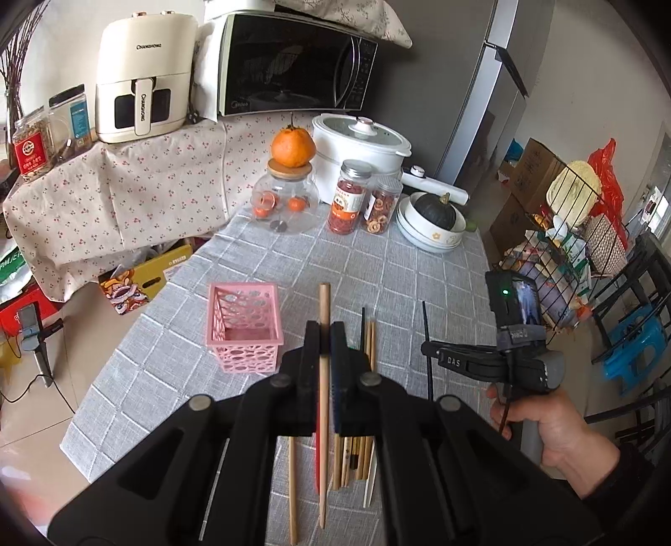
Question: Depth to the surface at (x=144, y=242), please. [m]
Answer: 0.513 m.

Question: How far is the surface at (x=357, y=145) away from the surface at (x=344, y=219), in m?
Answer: 0.153 m.

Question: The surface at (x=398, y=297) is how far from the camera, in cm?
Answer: 44.7 cm.

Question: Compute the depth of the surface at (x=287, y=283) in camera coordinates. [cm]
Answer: 41.9 cm.

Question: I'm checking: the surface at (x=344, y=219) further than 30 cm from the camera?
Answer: Yep.

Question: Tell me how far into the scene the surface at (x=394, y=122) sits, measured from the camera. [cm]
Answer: 79.8 cm.

